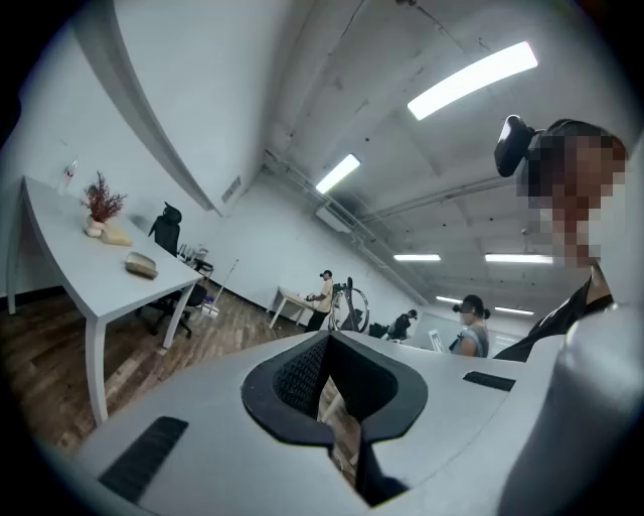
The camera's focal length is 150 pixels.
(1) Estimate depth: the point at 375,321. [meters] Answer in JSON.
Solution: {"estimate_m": 4.914}
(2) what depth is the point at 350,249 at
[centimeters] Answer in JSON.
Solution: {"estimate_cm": 446.8}
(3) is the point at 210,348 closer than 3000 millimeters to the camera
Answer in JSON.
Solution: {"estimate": true}
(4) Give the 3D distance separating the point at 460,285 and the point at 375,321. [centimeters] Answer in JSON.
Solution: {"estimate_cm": 333.8}
